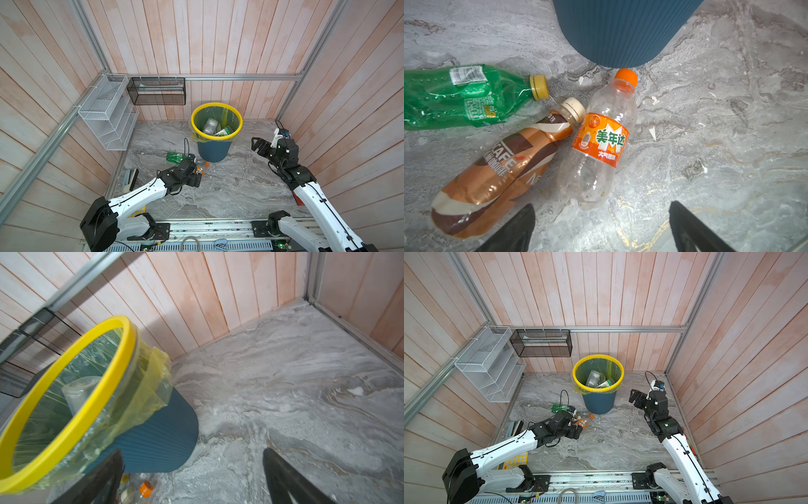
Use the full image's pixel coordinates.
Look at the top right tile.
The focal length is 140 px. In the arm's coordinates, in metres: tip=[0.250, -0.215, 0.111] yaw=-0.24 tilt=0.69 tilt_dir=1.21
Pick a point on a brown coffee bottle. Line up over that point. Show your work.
Brown coffee bottle: at (495, 174)
Going straight down, the gripper lands at: (595, 195)
Offset right in the image ≈ -0.093 m
Offset up in the image ≈ 0.021 m
Image right, in the arm's axes = (cos(yaw), sin(yaw)) = (cos(-0.24), sin(-0.24)) = (0.971, -0.238)
Image up, in the arm's axes = (-sin(yaw), cos(yaw)) = (0.238, 0.971)
Move = offset right × image right + offset up × image up = -0.093 × (0.971, -0.238) + 0.021 × (0.238, 0.971) = (-0.085, 0.043) m
Target = tip + move = (0.250, -0.215) + (-0.085, 0.043) = (0.165, -0.172) m
Distance to move = √((-0.085)² + 0.043²) = 0.095 m
Already lined up (within 0.02 m)? 0.095 ≥ 0.02, so no
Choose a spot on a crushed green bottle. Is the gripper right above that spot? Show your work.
Crushed green bottle: at (459, 96)
Going straight down, the gripper lands at: (595, 195)
Offset right in the image ≈ -0.153 m
Offset up in the image ≈ 0.099 m
Image right, in the arm's axes = (cos(yaw), sin(yaw)) = (cos(-0.24), sin(-0.24)) = (0.971, -0.238)
Image up, in the arm's axes = (-sin(yaw), cos(yaw)) = (0.238, 0.971)
Move = offset right × image right + offset up × image up = -0.153 × (0.971, -0.238) + 0.099 × (0.238, 0.971) = (-0.125, 0.133) m
Target = tip + move = (0.250, -0.215) + (-0.125, 0.133) = (0.125, -0.082) m
Distance to move = √((-0.125)² + 0.133²) = 0.183 m
Lined up (within 0.02 m)? 0.183 ≥ 0.02, so no
